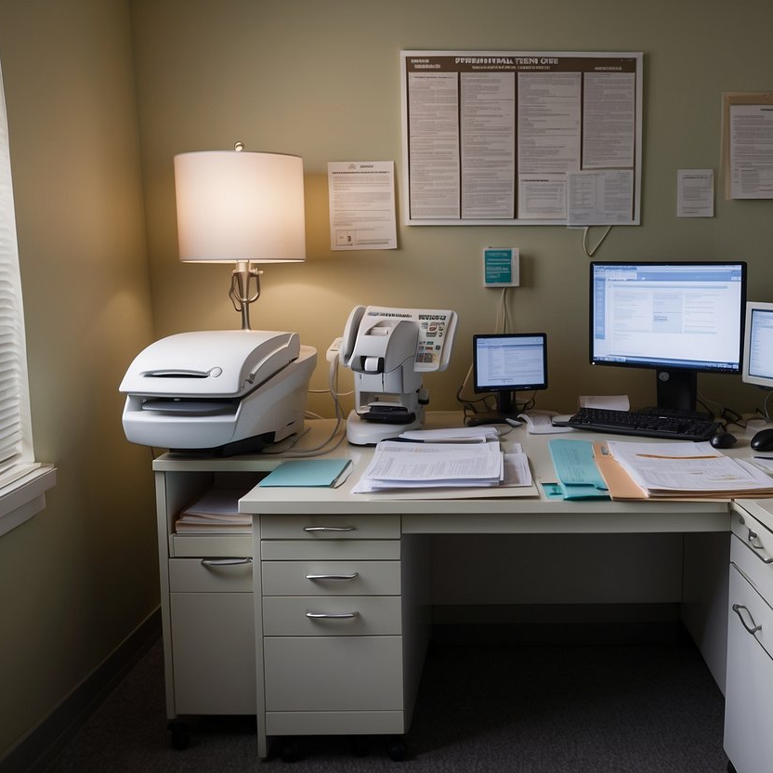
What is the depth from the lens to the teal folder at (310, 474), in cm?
210.5
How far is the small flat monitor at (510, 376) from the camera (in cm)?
267.6
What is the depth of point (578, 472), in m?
2.082
